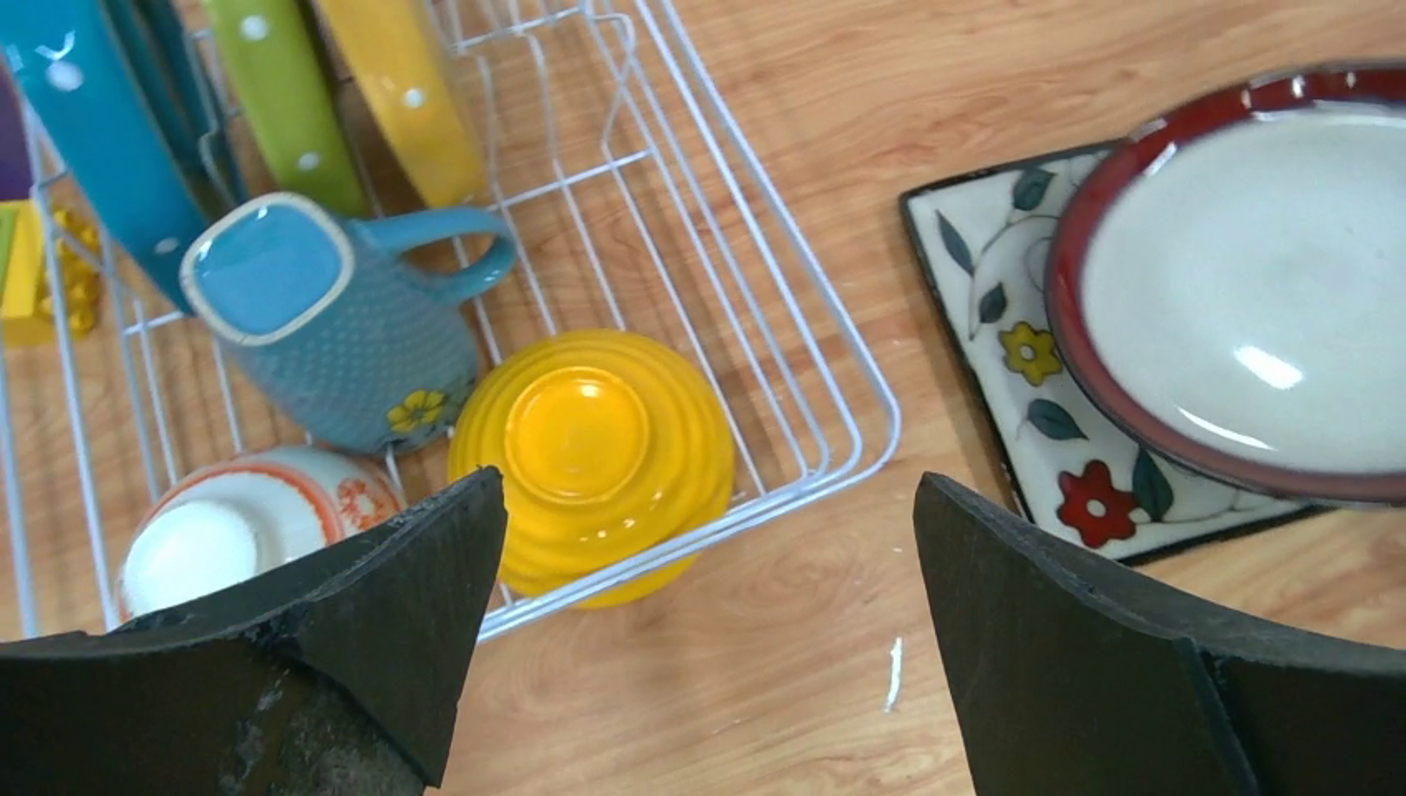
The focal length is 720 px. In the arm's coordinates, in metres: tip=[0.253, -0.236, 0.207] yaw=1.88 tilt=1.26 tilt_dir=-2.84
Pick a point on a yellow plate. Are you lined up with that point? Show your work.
Yellow plate: at (368, 40)
Where the gripper would land, going straight down: (702, 597)
Error right in the image ≈ -0.113 m
Error up in the image ≈ 0.157 m
Image right, in the arm's axes = (cos(yaw), sin(yaw)) = (cos(1.88), sin(1.88)) = (-0.304, 0.953)
Image up, in the arm's axes = (-sin(yaw), cos(yaw)) = (-0.953, -0.304)
Move = error right × image right + error up × image up = -0.113 × (-0.304, 0.953) + 0.157 × (-0.953, -0.304) = (-0.115, -0.155) m
Target = tip + move = (0.253, -0.236) + (-0.115, -0.155) = (0.138, -0.391) m
Length of the move = √((-0.115)² + (-0.155)²) = 0.193 m
Lined up (within 0.02 m)? 0.193 ≥ 0.02, so no
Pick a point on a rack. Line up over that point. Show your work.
Rack: at (665, 252)
Where the gripper would land, going straight down: (702, 597)
Error right in the image ≈ -0.022 m
Error up in the image ≈ 0.179 m
Image right, in the arm's axes = (cos(yaw), sin(yaw)) = (cos(1.88), sin(1.88)) = (-0.304, 0.953)
Image up, in the arm's axes = (-sin(yaw), cos(yaw)) = (-0.953, -0.304)
Move = error right × image right + error up × image up = -0.022 × (-0.304, 0.953) + 0.179 × (-0.953, -0.304) = (-0.164, -0.075) m
Target = tip + move = (0.253, -0.236) + (-0.164, -0.075) = (0.089, -0.311) m
Length of the move = √((-0.164)² + (-0.075)²) = 0.180 m
Lined up already (within 0.02 m)? 0.180 ≥ 0.02, so no
